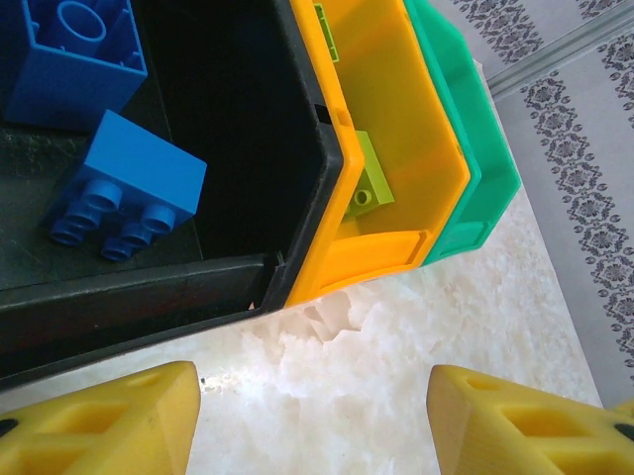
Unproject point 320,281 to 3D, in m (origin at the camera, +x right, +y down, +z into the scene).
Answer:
(0.004, 0.017, 0.166)

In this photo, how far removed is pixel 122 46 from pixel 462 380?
136 mm

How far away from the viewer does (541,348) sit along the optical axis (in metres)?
0.471

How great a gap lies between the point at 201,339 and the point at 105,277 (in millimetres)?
71

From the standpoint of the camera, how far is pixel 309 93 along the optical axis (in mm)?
128

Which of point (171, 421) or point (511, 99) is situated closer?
point (171, 421)

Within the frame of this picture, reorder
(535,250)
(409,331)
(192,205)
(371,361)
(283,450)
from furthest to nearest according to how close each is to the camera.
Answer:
1. (535,250)
2. (409,331)
3. (371,361)
4. (283,450)
5. (192,205)

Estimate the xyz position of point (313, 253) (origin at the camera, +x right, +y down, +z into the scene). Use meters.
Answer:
(0.001, 0.005, 0.148)

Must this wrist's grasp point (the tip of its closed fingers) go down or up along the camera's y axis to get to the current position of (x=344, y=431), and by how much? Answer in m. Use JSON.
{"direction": "down", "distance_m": 0.065}

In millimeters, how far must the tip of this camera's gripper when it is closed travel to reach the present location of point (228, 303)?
52

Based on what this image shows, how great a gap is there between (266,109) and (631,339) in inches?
30.29

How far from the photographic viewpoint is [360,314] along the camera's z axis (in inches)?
9.47

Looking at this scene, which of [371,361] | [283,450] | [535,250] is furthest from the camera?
[535,250]

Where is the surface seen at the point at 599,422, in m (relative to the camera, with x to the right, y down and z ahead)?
(0.048, 0.030, 0.064)

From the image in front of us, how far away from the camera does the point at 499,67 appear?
0.764 m

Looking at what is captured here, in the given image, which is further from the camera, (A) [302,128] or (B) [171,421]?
(A) [302,128]

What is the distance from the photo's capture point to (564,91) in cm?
72.7

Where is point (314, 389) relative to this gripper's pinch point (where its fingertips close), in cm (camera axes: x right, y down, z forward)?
(0.1, 4.0, 10.2)

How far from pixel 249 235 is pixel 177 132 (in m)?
0.062

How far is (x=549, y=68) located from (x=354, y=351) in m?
0.779

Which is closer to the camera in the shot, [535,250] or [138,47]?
[138,47]

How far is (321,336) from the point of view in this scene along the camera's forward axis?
210 millimetres

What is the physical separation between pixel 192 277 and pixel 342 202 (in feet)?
0.191

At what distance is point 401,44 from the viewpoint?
0.230 meters

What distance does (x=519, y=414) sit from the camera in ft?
0.232

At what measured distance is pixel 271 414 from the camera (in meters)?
0.173

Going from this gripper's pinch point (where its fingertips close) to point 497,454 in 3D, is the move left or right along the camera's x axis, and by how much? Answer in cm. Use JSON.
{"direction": "right", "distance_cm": 2.9}
